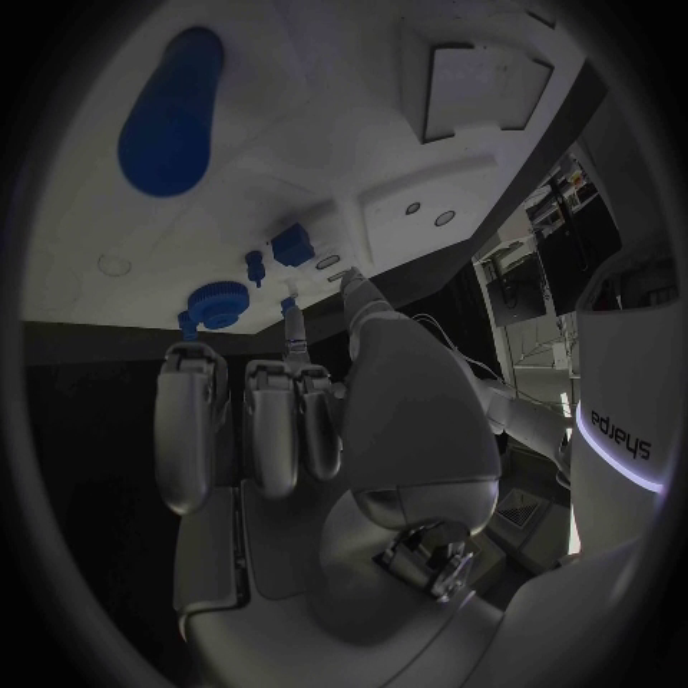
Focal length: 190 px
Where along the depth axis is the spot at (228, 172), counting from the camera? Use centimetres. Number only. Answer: 6.8
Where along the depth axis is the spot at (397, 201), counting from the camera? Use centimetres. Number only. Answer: 12.1
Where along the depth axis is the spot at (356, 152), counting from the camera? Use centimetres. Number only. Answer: 8.4
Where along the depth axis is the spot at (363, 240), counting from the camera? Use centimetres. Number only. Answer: 17.4
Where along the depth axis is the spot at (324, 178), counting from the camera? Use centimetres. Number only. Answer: 9.6
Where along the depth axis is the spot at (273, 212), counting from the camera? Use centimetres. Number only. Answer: 10.6
